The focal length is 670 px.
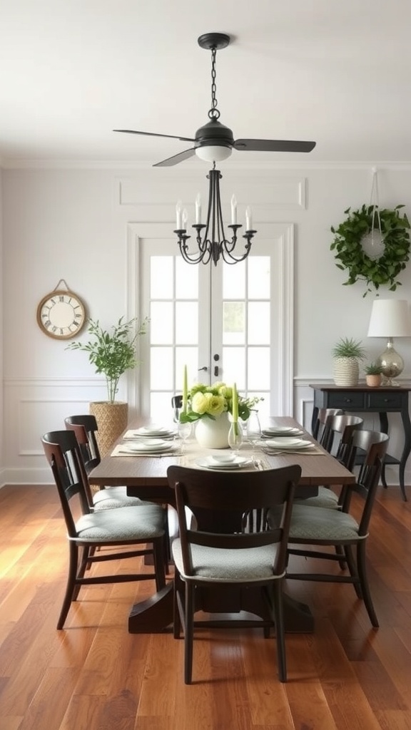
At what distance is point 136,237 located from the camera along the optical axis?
589 centimetres

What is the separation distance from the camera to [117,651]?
2.78 metres

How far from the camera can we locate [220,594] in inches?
116

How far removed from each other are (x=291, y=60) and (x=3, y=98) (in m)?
1.87

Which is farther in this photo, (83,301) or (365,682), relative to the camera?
(83,301)

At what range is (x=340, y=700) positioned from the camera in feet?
7.84

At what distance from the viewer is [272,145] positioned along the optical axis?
3266 mm

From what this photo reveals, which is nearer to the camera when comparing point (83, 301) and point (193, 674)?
point (193, 674)

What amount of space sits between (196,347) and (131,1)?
3.32 metres

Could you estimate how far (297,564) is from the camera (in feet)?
12.6

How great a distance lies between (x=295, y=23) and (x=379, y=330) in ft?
9.30

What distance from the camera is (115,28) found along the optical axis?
327 centimetres

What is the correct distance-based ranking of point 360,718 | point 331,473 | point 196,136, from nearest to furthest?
point 360,718 → point 331,473 → point 196,136

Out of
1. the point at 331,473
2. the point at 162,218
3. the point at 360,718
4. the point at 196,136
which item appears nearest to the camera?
the point at 360,718

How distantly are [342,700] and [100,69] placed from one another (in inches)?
132

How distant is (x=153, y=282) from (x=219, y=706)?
4119 mm

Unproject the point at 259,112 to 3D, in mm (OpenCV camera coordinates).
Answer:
(367, -1719, 4559)

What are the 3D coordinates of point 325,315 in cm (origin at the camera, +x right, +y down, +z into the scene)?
(107, -44, 595)

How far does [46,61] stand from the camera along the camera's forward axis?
144 inches

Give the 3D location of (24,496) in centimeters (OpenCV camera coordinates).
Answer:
(-148, 108, 549)

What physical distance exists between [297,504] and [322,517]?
0.32 meters

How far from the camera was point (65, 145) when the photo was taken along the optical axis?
5.39m
